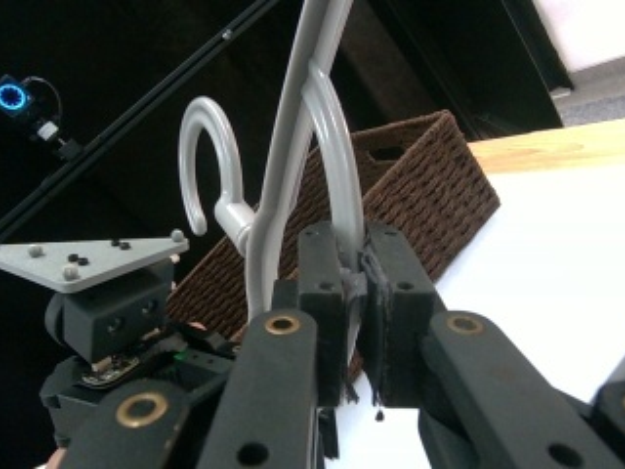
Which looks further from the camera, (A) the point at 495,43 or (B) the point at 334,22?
(A) the point at 495,43

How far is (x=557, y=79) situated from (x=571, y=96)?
0.105 meters

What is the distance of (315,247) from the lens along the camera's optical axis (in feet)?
0.305

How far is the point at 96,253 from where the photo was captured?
19.8cm

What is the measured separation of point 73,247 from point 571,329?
307 millimetres

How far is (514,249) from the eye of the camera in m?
0.376

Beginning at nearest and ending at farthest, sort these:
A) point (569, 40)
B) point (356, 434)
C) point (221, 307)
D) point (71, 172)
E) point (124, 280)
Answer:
point (124, 280)
point (356, 434)
point (221, 307)
point (71, 172)
point (569, 40)

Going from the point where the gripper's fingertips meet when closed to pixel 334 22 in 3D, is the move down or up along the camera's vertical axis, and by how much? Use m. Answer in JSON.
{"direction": "up", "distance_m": 0.054}

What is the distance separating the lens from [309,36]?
9.5cm

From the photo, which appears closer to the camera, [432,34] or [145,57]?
[145,57]

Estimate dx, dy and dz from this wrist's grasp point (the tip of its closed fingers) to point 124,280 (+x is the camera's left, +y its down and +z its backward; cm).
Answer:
(9.8, 1.5, -8.8)

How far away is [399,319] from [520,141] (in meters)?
0.534

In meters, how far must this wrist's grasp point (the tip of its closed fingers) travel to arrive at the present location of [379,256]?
0.027

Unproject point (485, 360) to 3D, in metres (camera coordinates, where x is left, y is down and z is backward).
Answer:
(-0.025, 0.018, -0.061)

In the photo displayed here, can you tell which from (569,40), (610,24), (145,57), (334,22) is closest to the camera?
(334,22)

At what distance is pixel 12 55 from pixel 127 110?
0.243 metres

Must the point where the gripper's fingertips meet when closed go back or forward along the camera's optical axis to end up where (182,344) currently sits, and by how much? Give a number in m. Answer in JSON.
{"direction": "forward", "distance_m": 0.104}

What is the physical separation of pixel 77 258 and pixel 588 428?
19.8 centimetres

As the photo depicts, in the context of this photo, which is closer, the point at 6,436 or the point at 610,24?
the point at 6,436

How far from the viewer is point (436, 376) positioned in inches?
2.58

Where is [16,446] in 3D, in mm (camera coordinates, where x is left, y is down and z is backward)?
(705, 505, -1002)

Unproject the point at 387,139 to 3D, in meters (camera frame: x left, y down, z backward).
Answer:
(-0.088, -0.111, -0.497)

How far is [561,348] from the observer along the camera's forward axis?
0.921 ft

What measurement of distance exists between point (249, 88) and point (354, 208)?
1115 millimetres

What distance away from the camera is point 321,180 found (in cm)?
63.4

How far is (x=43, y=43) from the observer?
3.002 ft

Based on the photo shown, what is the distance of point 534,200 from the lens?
1.331ft
